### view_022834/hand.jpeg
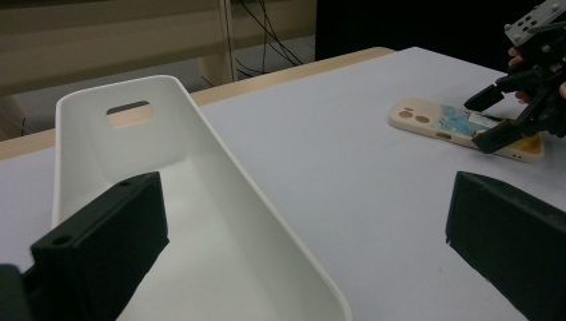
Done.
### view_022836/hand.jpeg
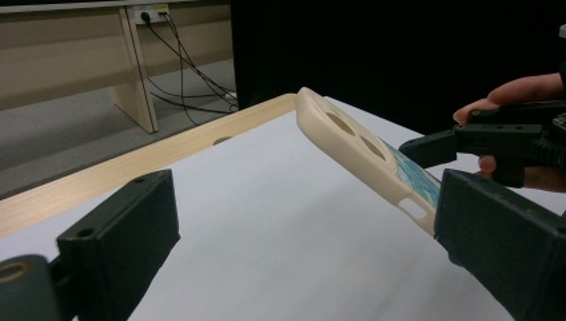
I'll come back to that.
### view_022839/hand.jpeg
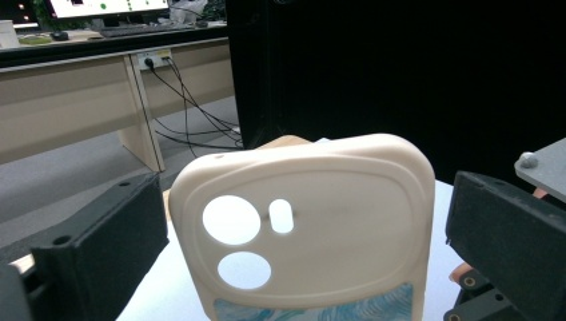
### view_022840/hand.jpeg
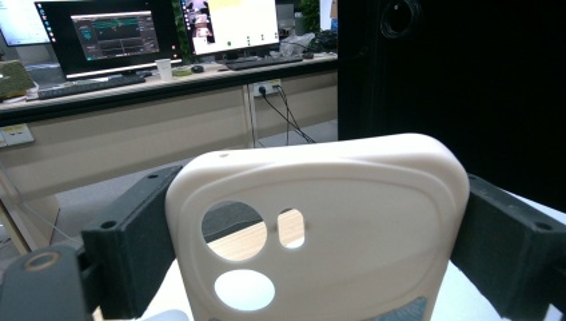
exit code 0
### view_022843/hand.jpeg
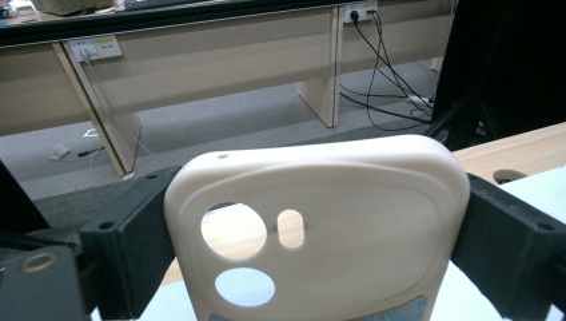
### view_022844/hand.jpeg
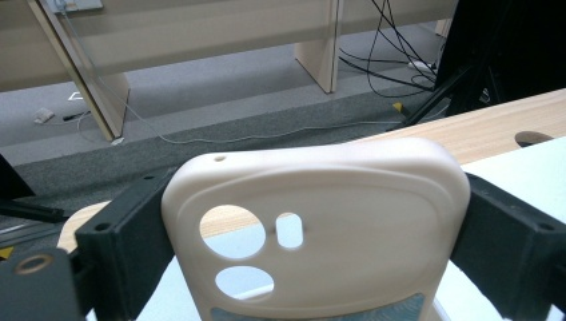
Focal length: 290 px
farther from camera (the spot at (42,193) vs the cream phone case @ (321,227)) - The spot at (42,193).
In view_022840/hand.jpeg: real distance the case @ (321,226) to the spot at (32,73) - 194.7 cm.
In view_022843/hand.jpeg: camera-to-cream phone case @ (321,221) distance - 7.9 cm.
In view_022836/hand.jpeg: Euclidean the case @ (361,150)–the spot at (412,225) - 24.6 cm.
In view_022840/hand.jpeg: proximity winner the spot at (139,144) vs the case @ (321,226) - The case @ (321,226).
